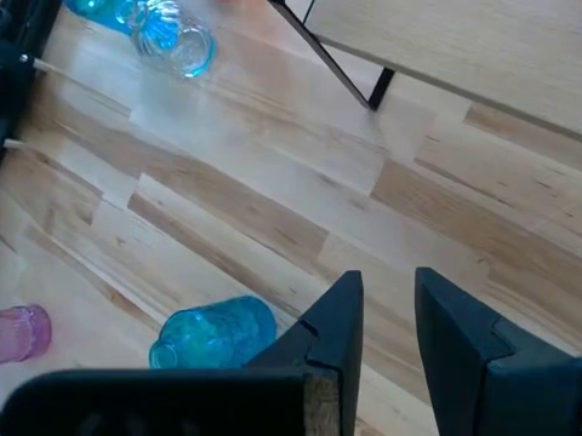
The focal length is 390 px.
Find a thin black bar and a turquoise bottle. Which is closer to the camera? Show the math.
Thin black bar: pixel (371, 103), depth ≈ 35.2 cm
Turquoise bottle: pixel (215, 334), depth ≈ 30.1 cm
Depths: 30.1 < 35.2
Closer: turquoise bottle
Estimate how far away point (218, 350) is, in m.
0.299
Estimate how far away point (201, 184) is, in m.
0.409
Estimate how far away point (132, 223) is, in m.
0.436
